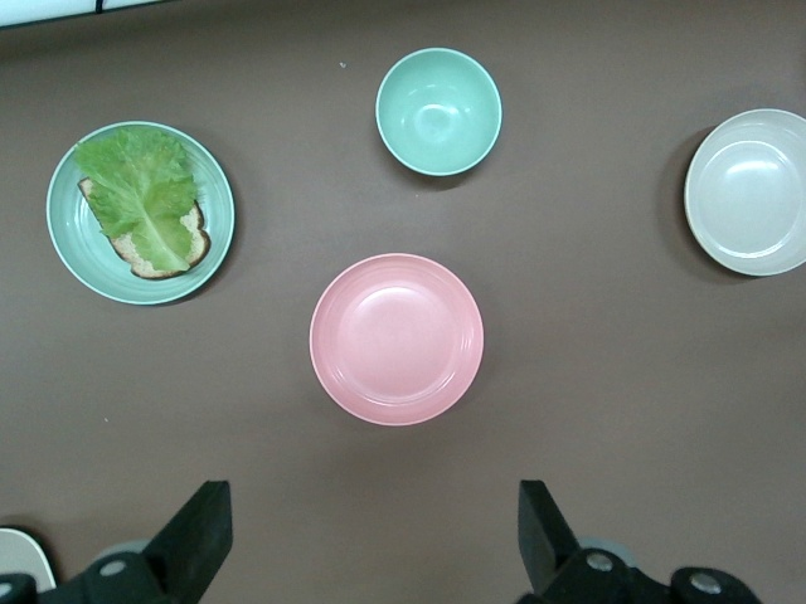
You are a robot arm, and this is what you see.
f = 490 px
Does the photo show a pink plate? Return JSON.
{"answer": true}

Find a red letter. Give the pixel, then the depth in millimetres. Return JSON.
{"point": null, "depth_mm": null}

